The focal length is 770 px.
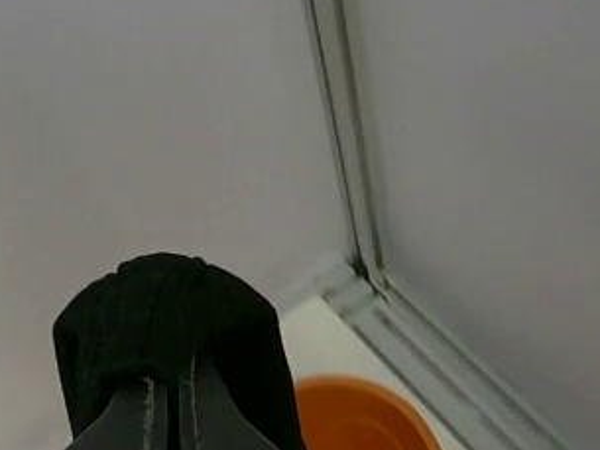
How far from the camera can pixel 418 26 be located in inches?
21.49

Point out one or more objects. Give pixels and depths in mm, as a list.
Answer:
- shorts [164, 309]: 132 mm

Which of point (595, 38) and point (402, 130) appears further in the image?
point (402, 130)

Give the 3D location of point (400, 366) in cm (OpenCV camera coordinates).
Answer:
(9.3, 13.4, 74.4)

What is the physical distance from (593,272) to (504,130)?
110 millimetres

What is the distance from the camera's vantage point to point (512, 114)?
1.692ft

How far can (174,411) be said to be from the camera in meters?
0.108

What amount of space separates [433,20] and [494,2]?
0.064 metres

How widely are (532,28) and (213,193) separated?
0.308 meters

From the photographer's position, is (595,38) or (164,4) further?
(164,4)

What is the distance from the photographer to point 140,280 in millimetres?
138

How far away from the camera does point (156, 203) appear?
64.0 cm

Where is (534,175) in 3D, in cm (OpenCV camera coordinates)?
(15.0, -3.1, 53.0)

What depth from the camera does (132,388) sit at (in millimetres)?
117

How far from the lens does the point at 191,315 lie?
0.443 ft

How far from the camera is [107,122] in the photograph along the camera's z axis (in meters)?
0.566

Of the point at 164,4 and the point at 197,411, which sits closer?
the point at 197,411

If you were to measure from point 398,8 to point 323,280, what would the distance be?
0.339 m
